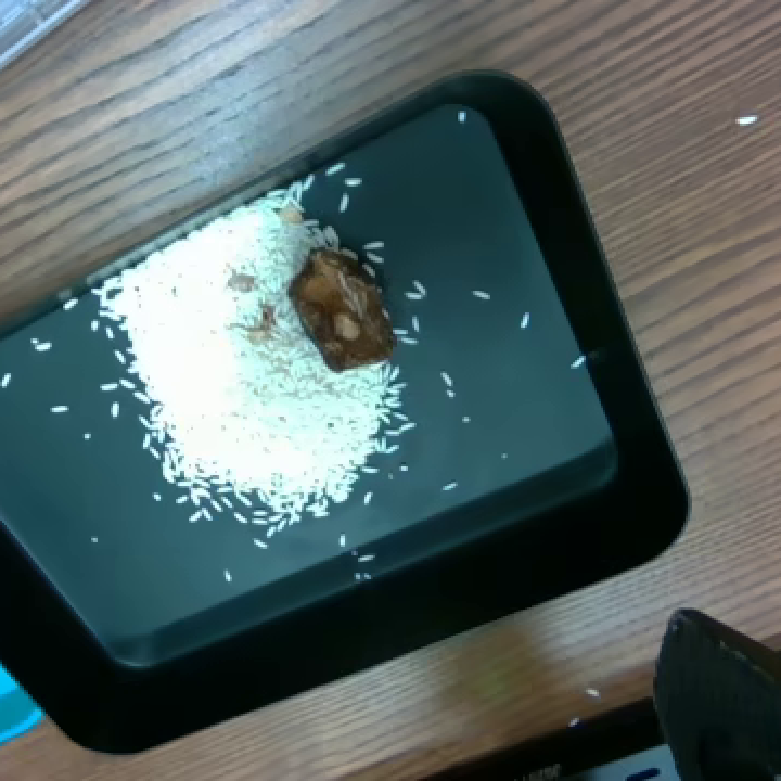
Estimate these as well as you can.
Would the small brown food scrap near <335, 293> go between two walls 70mm apart? Reply YES or NO.
Answer: YES
distance from camera to the small brown food scrap near <335, 293>, in mm? Digits only.
Answer: 241
What is the true length of the small brown food scrap near <335, 293>, not its size in pixels, in mm? Digits only.
Answer: 43
